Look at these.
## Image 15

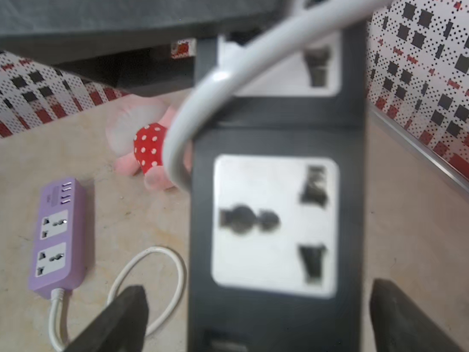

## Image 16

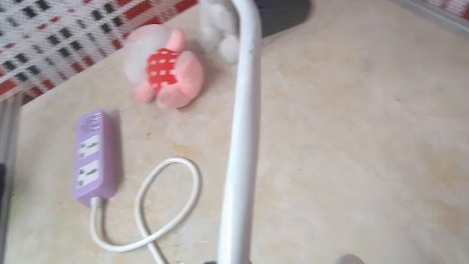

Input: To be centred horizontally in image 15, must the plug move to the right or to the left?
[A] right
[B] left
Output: A
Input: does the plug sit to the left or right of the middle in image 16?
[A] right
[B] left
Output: B
